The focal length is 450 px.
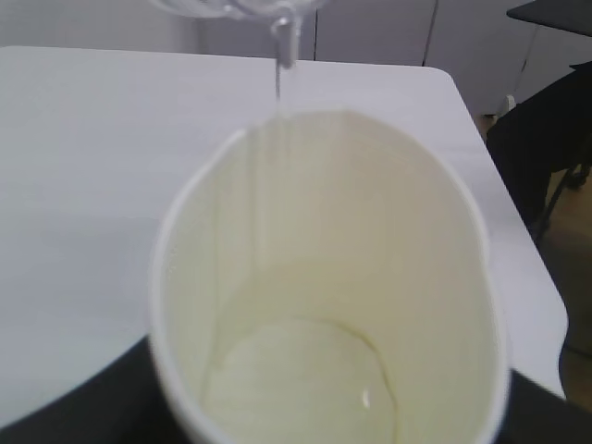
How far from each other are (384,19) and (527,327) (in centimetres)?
154.6

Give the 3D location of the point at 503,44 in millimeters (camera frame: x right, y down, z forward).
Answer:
(745, -582, 1648)

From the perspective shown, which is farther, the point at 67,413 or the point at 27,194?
the point at 27,194

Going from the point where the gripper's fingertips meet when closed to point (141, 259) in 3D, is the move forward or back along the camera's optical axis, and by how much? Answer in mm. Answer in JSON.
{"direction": "forward", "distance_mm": 196}

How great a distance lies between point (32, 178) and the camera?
38.2 centimetres

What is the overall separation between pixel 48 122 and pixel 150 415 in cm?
45.5

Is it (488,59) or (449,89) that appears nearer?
(449,89)

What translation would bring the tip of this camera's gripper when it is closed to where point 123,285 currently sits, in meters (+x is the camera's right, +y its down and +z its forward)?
(-0.115, 0.020, 0.178)

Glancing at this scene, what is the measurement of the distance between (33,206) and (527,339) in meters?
0.361

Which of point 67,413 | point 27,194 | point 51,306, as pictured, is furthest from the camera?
point 27,194

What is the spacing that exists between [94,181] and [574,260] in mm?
1282

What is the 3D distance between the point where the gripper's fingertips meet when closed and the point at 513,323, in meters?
0.218

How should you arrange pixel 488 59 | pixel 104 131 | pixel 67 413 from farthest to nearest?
pixel 488 59 → pixel 104 131 → pixel 67 413

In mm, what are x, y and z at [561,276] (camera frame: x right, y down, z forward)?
(695, 181, 1201)

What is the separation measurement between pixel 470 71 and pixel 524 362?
1658 mm

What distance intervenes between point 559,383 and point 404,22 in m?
1.582

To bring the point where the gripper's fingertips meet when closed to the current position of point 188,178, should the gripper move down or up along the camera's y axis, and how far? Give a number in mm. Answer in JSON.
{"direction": "up", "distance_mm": 56}

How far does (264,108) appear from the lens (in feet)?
1.613

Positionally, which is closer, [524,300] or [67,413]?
[67,413]

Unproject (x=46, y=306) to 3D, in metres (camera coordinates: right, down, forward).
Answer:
(-0.154, 0.062, 0.284)

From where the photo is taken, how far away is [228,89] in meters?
0.525

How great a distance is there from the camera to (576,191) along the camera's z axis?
1505 mm

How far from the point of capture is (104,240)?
13.00 inches

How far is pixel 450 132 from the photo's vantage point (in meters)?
0.468

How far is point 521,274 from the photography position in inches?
12.62

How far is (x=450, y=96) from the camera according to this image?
1.747 feet

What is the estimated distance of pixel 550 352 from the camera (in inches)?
10.71
